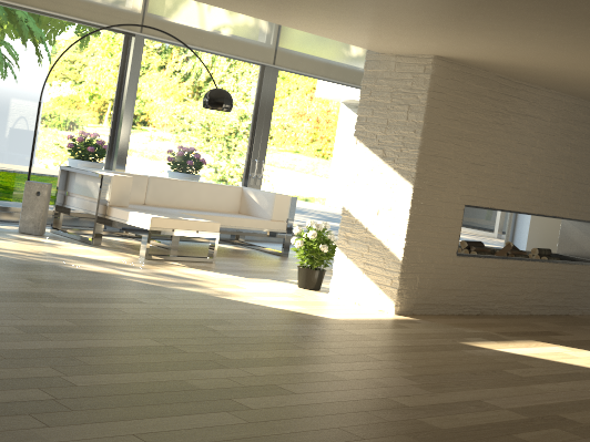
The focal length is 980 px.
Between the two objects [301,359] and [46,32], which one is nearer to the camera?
[301,359]

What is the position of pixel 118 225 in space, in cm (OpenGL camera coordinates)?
(-156, -4, -869)

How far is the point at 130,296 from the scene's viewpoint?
636 cm

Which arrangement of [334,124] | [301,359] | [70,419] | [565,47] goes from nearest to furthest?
[70,419] < [301,359] < [565,47] < [334,124]

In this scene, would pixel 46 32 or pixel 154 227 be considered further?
pixel 46 32

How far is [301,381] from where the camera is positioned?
4662 mm

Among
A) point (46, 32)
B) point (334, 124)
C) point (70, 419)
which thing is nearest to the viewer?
point (70, 419)

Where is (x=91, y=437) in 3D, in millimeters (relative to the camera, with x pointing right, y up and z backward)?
(-685, -726, -3353)

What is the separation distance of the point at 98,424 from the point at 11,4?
22.2ft

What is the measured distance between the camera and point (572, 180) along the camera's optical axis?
8.76m

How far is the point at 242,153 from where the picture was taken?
11.4 metres

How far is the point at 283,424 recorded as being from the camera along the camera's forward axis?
386 centimetres

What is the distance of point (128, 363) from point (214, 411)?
0.74 metres

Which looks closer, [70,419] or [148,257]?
[70,419]

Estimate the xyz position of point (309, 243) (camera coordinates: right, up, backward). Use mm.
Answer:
(121, -177, -7927)

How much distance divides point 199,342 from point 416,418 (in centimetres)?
139

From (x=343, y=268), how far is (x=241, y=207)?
3.03 metres

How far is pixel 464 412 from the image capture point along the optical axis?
4536 mm

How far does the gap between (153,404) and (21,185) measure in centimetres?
630

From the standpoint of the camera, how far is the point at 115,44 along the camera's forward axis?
10178 mm

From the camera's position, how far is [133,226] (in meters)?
8.52

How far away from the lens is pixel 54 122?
32.3 ft

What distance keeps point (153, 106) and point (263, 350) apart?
5.75 meters
